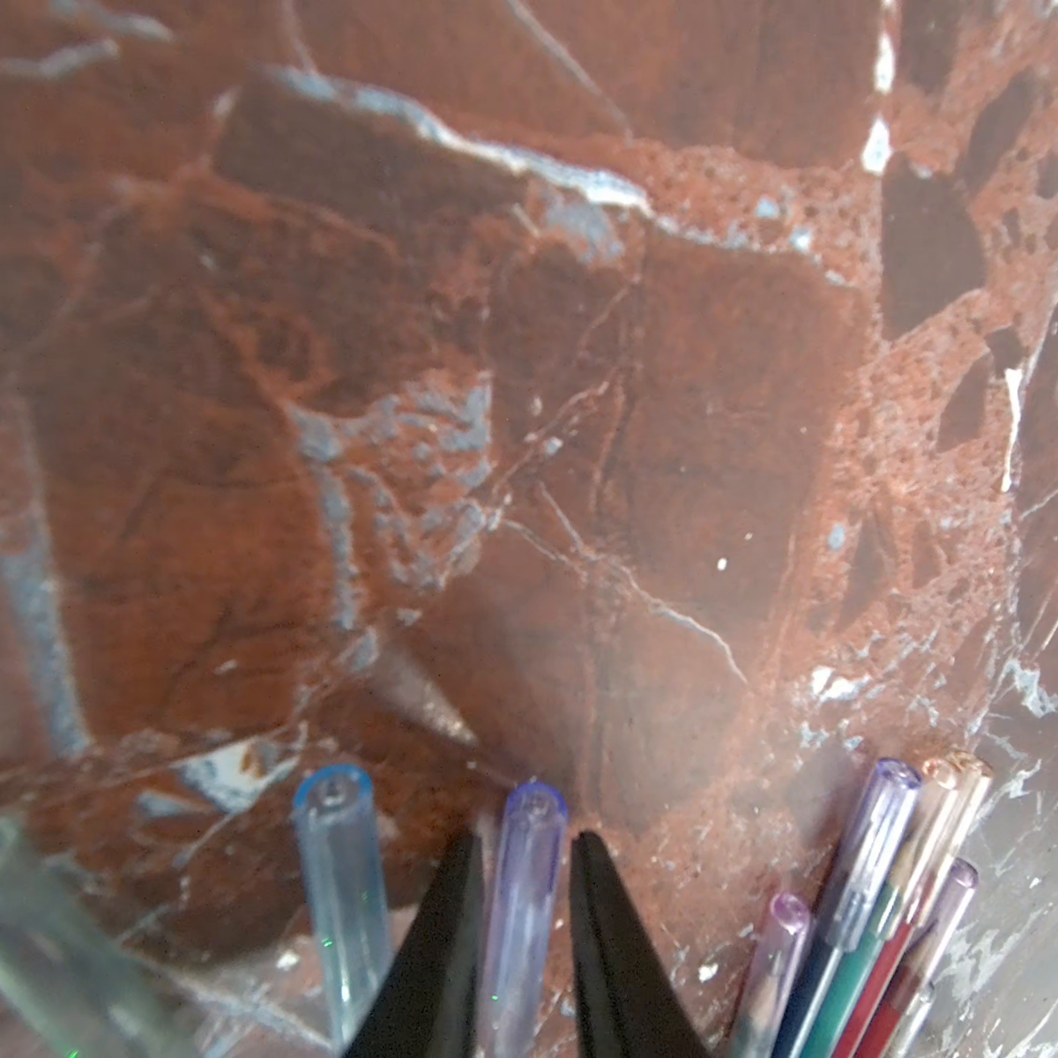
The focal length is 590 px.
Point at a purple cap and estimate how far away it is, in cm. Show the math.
Location: (872, 839)
Edges: (827, 942), (903, 762)
Size in the image = sqrt((903 - 827)^2 + (942 - 762)^2) = 195 px
Actual size ≈ 4.8 cm
Depth = focal length * actual size / size in the image = 590 * 4.8 / 195 = 14.5 cm
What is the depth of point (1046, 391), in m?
0.125
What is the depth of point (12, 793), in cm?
6.5
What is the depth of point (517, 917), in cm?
10.0
